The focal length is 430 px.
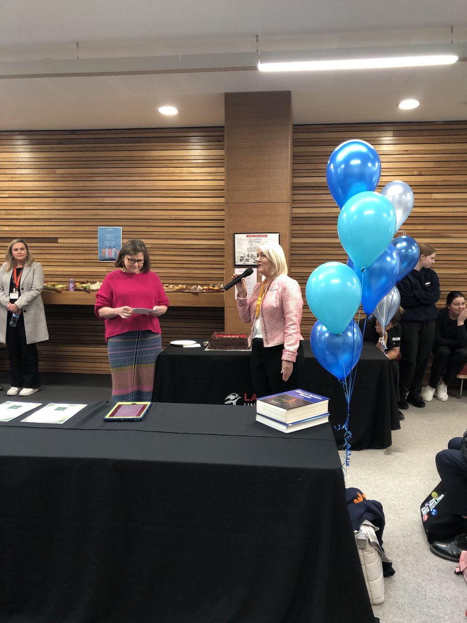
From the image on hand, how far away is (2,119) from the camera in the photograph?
17.7 feet

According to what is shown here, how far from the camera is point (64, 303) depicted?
18.0ft

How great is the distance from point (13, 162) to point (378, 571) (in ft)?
20.8

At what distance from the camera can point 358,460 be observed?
3.40 metres

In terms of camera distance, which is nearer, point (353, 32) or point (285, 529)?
point (285, 529)

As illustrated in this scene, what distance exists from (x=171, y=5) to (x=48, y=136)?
11.5 ft

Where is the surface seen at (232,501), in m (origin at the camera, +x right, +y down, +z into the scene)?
(0.00, 0.71, 1.60)

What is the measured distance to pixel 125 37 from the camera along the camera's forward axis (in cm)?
345

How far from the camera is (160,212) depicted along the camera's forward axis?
18.9 ft

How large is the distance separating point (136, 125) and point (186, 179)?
36.3 inches

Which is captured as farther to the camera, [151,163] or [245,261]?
[151,163]

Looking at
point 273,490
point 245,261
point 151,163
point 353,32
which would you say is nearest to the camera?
point 273,490

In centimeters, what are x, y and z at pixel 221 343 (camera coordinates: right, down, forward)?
(-11, 29, 387)

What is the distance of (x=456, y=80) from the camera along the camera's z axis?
13.5 ft

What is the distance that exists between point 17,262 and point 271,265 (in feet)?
11.9

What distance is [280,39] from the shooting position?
346 cm

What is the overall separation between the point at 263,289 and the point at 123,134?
3.83 m

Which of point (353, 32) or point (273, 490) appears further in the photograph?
point (353, 32)

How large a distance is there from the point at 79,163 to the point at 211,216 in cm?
195

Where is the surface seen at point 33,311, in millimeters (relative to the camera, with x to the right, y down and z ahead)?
(-2425, -3, 5199)

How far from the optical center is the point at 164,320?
5953mm

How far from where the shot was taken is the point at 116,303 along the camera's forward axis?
11.1 feet

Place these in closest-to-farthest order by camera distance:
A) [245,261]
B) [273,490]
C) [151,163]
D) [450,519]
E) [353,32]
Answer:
[273,490] < [450,519] < [353,32] < [245,261] < [151,163]
